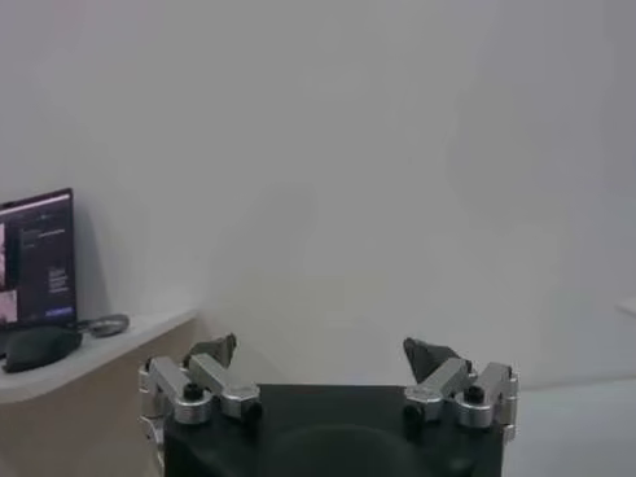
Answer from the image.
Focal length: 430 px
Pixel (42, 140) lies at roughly 79.5 cm from the camera.
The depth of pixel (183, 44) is 72.6 cm.
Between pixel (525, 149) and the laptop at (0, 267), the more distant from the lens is the laptop at (0, 267).
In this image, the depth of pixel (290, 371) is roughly 71.7 cm.
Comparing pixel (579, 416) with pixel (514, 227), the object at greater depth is pixel (514, 227).
